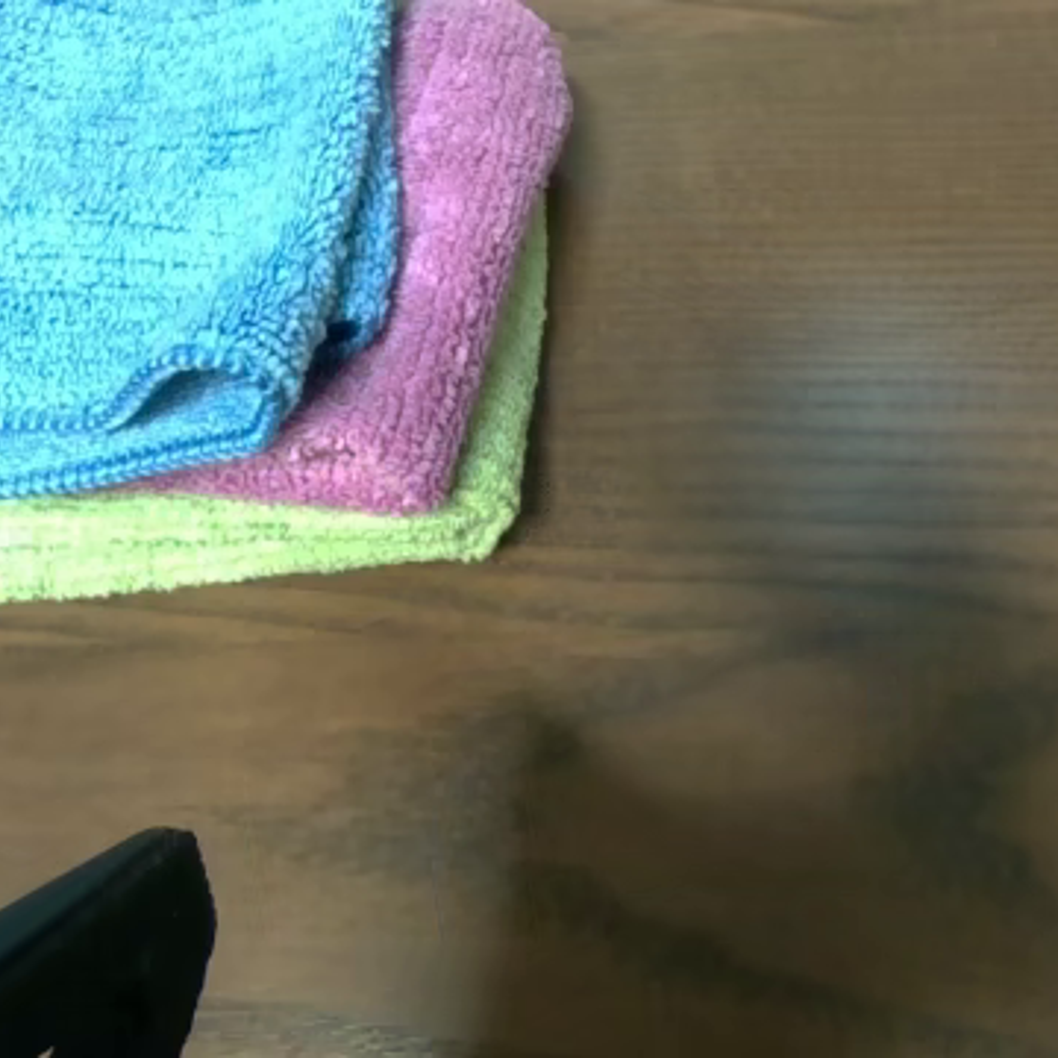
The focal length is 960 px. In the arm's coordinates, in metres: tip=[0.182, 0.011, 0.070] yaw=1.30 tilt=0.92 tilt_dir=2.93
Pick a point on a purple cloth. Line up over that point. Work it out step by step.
Purple cloth: pixel (368, 445)
Going straight down, the gripper lands at: (655, 929)
Offset right in the picture ≈ -0.049 m
Offset up in the picture ≈ 0.077 m
Picture right, in the arm's axes = (cos(yaw), sin(yaw)) = (cos(1.30), sin(1.30)) = (0.267, 0.964)
Picture up, in the arm's axes = (-sin(yaw), cos(yaw)) = (-0.964, 0.267)
Move = offset right · picture right + offset up · picture up = -0.049 · (0.267, 0.964) + 0.077 · (-0.964, 0.267) = (-0.087, -0.027) m
Goal = tip + move = (0.182, 0.011) + (-0.087, -0.027) = (0.095, -0.016) m
Length of the move = √((-0.087)² + (-0.027)²) = 0.091 m
Lined up already (within 0.02 m)? 0.091 ≥ 0.02, so no
